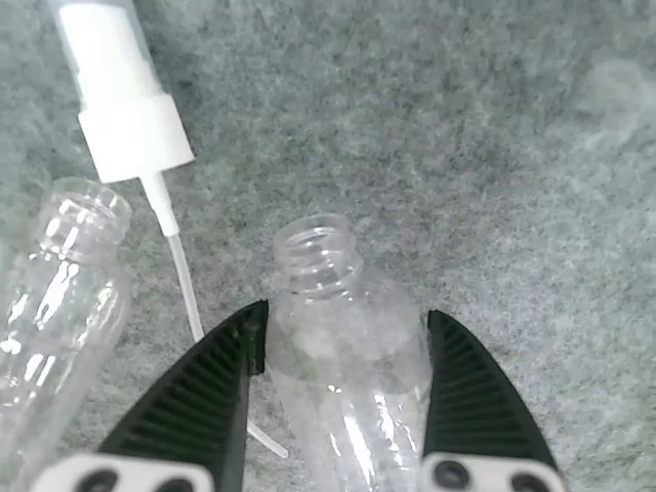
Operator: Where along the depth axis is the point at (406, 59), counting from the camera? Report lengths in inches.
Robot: 4.8 inches, roughly.
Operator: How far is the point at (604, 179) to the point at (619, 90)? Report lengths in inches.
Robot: Roughly 1.0 inches in a straight line.
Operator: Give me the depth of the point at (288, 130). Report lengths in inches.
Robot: Depth: 5.1 inches.
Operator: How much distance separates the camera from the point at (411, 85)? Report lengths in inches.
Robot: Maybe 4.9 inches.
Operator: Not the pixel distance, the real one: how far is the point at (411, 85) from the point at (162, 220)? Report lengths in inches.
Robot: I get 3.0 inches.
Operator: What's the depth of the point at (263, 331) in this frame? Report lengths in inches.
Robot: About 4.9 inches from the camera.
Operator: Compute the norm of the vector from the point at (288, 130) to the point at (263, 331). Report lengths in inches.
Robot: Just about 2.2 inches.
